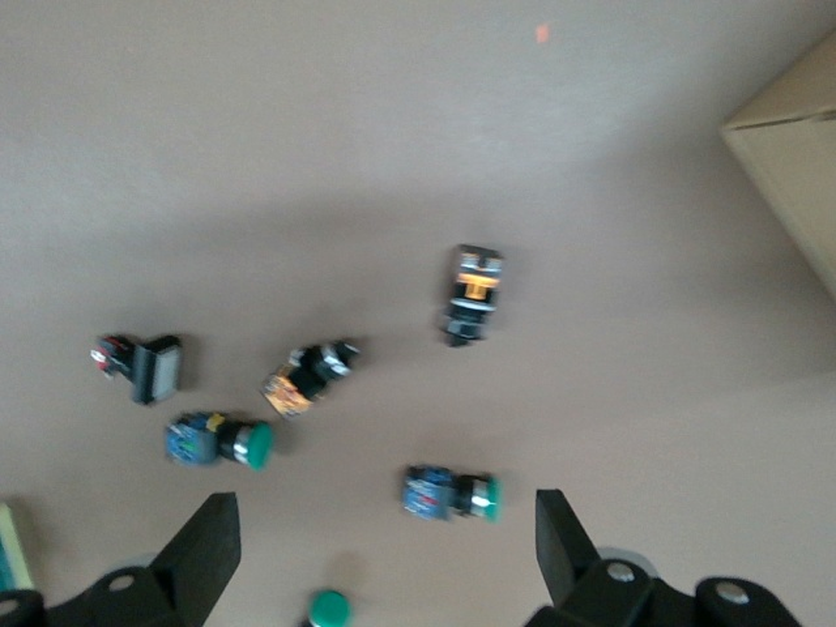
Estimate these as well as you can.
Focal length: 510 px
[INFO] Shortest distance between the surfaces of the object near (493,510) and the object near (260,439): 184 mm
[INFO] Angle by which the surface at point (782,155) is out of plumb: 0°
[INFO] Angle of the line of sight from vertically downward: 16°
